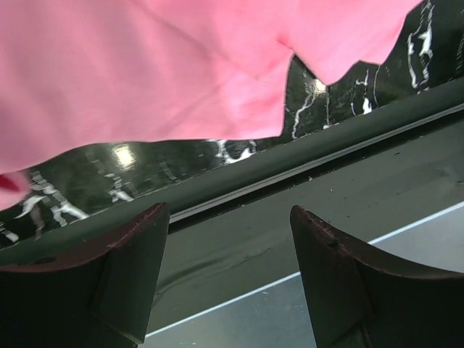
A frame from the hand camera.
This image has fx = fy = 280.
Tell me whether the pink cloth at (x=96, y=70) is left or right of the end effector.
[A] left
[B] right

[A] left

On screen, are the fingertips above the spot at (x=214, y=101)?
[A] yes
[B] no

[B] no

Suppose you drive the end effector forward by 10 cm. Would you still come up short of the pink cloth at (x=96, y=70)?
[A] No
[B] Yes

[A] No

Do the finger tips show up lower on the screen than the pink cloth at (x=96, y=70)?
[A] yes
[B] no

[A] yes

